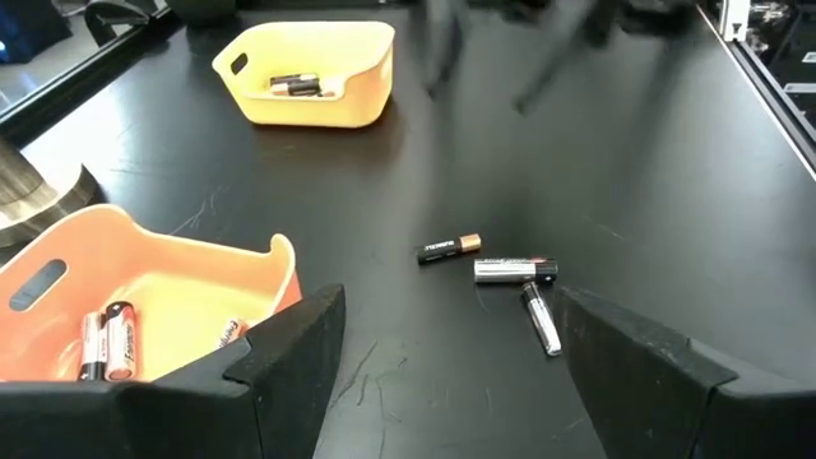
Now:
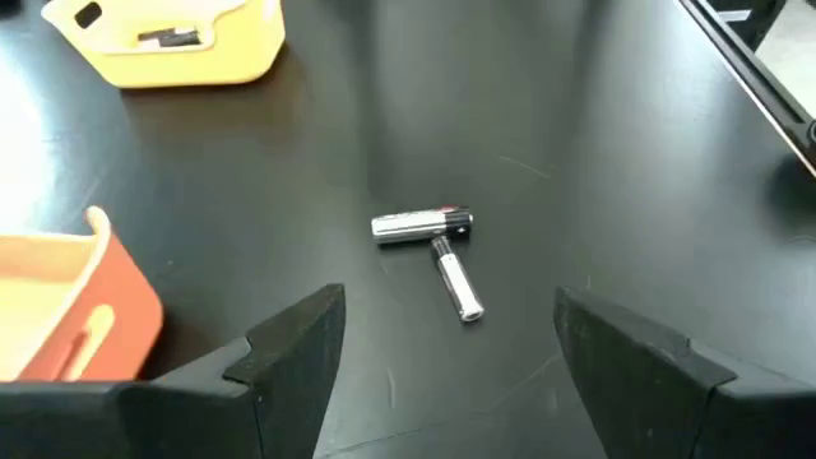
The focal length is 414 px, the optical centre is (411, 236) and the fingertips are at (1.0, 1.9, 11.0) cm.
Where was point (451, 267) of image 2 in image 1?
[539, 309]
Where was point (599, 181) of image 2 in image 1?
[666, 246]
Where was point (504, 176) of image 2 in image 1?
[583, 233]
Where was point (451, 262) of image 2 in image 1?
[539, 304]
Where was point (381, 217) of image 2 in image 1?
[482, 260]
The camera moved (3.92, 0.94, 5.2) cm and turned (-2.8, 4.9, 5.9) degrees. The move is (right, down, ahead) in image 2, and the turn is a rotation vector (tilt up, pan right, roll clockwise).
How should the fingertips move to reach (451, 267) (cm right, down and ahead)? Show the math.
In image 1: (539, 309)
Lens distortion: small
Without the rotation = (539, 309) rotated by (2.8, -4.9, -5.9) degrees = (506, 276)
Disparity in x = 506 - 451 = 55 px
Pixels from centre = 506 - 411 = 95 px
Depth = (focal length * move right - pixels from centre * move ahead) / disparity = (414 * 3.92 - 95 * 5.2) / 55 = (1622.88 - 494) / 55 = 1128.88 / 55 = 20.5 cm
Right of the camera = (x - centre x) * depth / focal length = (451 - 411) * 20.5 / 414 = 2.0 cm
Down from the camera = (y - centre y) * depth / focal length = (267 - 236) * 20.5 / 414 = 1.5 cm
From the fingertips = (right, down, depth) - fingertips = (2.0, 1.5, 20.5) - (1.0, 1.9, 11.0) = (1.0, -0.4, 9.5) cm
Is that point where the fingertips would close? no
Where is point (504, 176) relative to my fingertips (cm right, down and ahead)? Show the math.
In image 1: (583, 233)
Lens distortion: small
Without the rotation = (583, 233) rotated by (2.8, -4.9, -5.9) degrees = (541, 198)
Disparity in x = 541 - 504 = 37 px
Pixels from centre = 541 - 411 = 130 px
Depth = (focal length * move right - pixels from centre * move ahead) / disparity = (414 * 3.92 - 130 * 5.2) / 37 = (1622.88 - 676) / 37 = 946.88 / 37 = 25.6 cm
Right of the camera = (x - centre x) * depth / focal length = (504 - 411) * 25.6 / 414 = 5.8 cm
Down from the camera = (y - centre y) * depth / focal length = (176 - 236) * 25.6 / 414 = -3.7 cm
From the fingertips = (right, down, depth) - fingertips = (5.8, -3.7, 25.6) - (1.0, 1.9, 11.0) = (4.8, -5.6, 14.6) cm
Is that point where the fingertips would close? no
